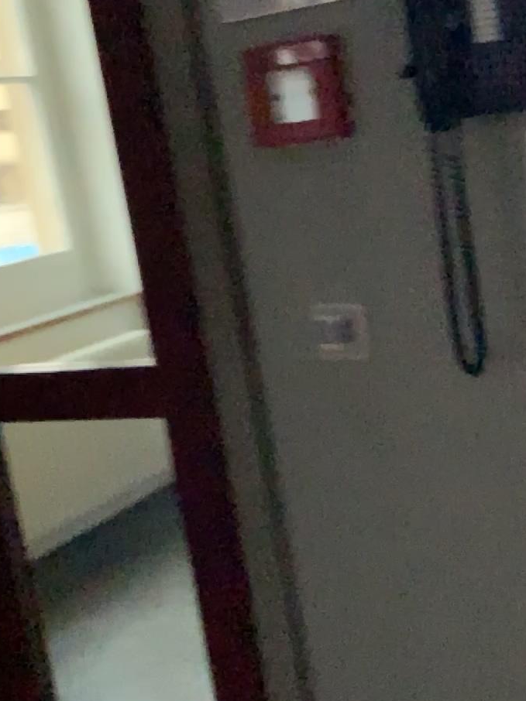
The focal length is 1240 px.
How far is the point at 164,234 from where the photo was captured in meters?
1.92

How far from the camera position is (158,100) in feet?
6.20

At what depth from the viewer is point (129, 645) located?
3738 millimetres

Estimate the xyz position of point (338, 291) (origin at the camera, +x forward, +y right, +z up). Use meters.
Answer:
(1.76, 0.11, 0.08)

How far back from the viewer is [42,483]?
4602 millimetres

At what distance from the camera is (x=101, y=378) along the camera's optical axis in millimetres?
2076

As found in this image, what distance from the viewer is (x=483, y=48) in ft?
4.92

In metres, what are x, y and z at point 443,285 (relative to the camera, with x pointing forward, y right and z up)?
(1.67, 0.24, 0.09)

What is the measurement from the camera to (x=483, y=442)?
5.59 ft

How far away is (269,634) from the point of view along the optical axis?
76.7 inches

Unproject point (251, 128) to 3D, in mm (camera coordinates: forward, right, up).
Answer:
(1770, -15, 313)

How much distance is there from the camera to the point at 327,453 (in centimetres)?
183
